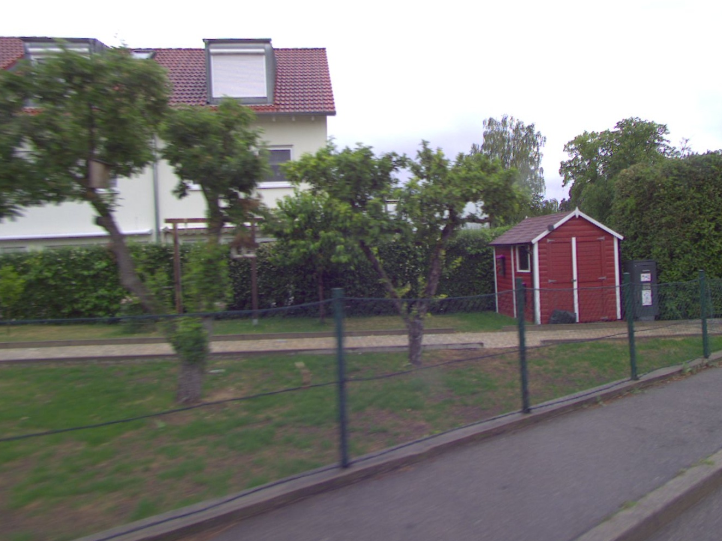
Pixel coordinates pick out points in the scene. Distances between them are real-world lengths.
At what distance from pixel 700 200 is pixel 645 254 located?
182 centimetres

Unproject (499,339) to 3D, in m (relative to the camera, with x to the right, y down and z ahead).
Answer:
(2.38, 1.14, 9.23)

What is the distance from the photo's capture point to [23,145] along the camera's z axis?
5059 mm

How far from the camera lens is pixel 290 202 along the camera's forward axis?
11004mm

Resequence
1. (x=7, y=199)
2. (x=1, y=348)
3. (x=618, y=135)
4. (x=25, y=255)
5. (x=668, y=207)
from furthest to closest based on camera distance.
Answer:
(x=618, y=135)
(x=25, y=255)
(x=668, y=207)
(x=1, y=348)
(x=7, y=199)

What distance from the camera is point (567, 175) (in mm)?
67438

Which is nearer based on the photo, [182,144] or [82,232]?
[182,144]

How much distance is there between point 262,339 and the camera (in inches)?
387

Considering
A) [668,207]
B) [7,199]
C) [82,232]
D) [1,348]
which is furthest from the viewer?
[82,232]

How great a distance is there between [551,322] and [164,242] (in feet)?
29.1

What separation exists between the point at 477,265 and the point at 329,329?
513cm

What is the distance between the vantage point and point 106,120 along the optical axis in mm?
5260

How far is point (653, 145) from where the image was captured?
198 ft

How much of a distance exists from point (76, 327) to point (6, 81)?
8.38 metres

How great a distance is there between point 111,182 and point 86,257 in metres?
7.96

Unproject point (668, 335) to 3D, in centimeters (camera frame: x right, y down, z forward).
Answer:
(515, 105, 892)

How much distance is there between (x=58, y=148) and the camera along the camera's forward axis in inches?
214

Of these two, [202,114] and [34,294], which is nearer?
[202,114]

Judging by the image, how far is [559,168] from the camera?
70.0 metres

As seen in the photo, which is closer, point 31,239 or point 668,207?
point 668,207

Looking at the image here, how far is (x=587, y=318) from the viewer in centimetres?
1097

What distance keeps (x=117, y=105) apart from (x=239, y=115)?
3.70ft

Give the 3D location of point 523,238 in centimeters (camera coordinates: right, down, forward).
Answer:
(342, -64, 1119)
